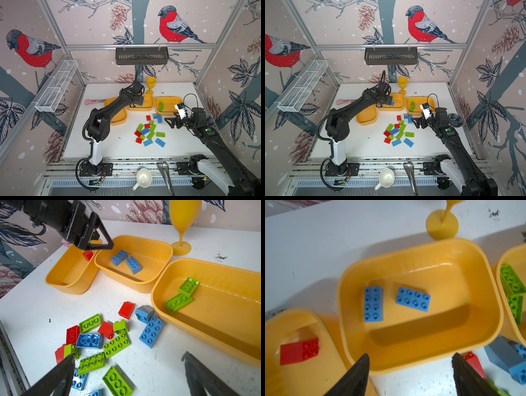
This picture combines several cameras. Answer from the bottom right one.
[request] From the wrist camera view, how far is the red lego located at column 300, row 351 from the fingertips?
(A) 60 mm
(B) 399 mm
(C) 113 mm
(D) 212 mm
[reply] D
